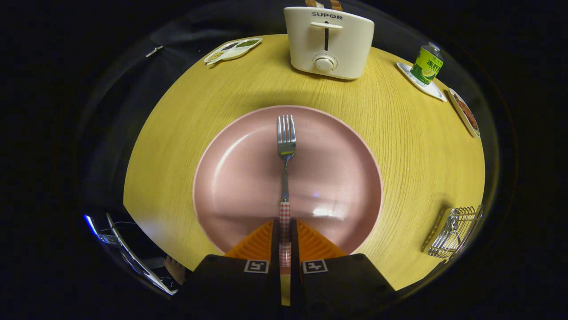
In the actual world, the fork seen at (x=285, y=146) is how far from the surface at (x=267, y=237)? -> 11.1 cm
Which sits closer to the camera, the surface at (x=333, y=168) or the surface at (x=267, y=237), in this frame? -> The surface at (x=267, y=237)
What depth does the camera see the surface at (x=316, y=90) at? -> 19.5 cm
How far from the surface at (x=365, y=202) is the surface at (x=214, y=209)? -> 17.2 cm
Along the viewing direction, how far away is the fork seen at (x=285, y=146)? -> 16.5 cm
